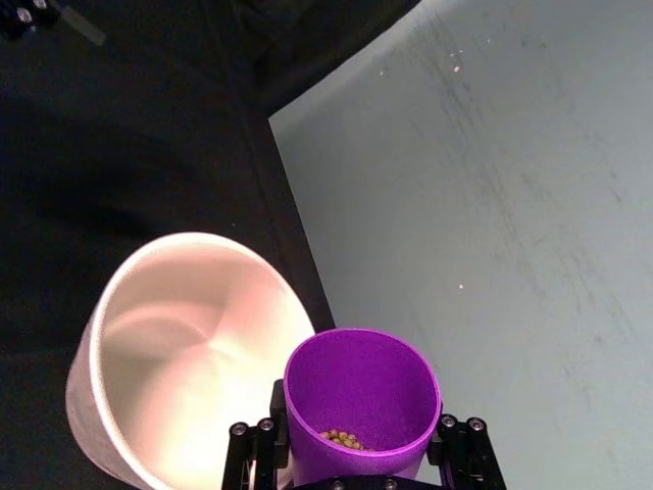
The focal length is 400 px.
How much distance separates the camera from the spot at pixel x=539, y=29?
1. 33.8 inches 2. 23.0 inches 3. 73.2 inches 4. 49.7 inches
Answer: 2
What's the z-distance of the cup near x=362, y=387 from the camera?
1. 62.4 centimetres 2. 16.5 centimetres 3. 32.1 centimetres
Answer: 2
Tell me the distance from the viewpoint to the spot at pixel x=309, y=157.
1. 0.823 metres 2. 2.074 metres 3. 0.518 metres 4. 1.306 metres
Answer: 1
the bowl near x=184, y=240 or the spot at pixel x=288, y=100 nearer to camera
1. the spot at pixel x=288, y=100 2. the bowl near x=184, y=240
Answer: 2
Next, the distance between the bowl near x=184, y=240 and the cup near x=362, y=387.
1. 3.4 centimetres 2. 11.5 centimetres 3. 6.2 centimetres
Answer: 2
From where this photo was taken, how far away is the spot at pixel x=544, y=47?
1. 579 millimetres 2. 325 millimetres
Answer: 1
